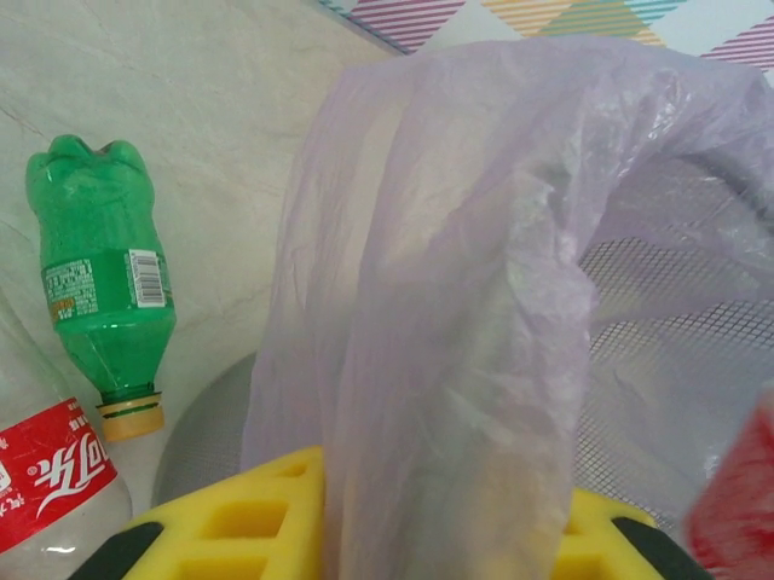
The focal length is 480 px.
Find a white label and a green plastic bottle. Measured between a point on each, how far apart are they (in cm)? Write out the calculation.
White label: pixel (146, 271), depth ~ 25.4 cm
Green plastic bottle: pixel (105, 278), depth ~ 24.2 cm
Difference across the image ~ 1.6 cm
Depth difference = 25.4 - 24.2 = 1.2 cm
Straight-line distance = sqrt(difference across the image**2 + depth difference**2) = sqrt(1.6**2 + 1.2**2) = 2.0 cm
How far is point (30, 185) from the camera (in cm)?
25.4
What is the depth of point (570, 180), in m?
0.081
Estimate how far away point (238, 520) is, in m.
0.070
